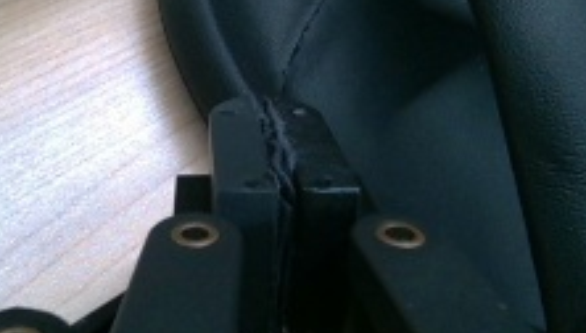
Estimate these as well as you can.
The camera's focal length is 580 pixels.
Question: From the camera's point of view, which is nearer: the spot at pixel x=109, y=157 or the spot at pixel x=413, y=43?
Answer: the spot at pixel x=109, y=157

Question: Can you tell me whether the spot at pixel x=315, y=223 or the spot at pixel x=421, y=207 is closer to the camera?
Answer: the spot at pixel x=315, y=223

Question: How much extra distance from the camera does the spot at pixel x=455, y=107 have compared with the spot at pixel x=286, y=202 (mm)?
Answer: approximately 80 millimeters

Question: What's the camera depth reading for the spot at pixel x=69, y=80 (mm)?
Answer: approximately 137 millimeters

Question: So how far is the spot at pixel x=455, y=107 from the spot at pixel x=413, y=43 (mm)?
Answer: approximately 21 millimeters

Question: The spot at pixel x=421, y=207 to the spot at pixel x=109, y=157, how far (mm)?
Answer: approximately 78 millimeters

